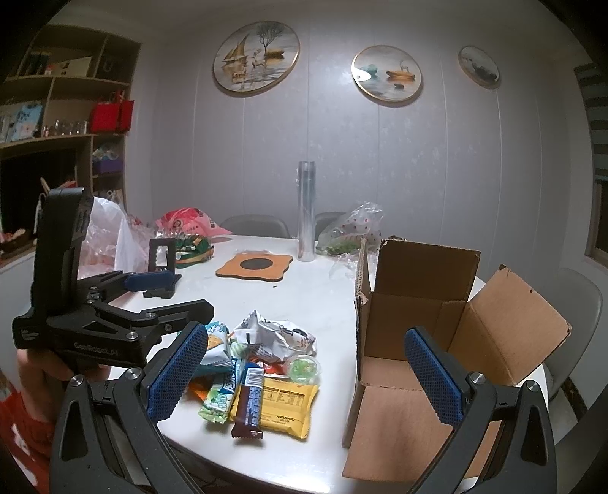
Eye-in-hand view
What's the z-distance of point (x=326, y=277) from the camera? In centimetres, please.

~61.1 cm

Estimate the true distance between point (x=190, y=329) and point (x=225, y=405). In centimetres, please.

~17.0 cm

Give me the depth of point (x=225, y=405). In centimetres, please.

~20.7 cm

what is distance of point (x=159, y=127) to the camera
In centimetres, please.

~131.6 cm

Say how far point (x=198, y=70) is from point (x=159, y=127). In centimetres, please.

~51.6 cm

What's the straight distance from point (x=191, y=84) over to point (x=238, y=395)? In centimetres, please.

~180.7 cm

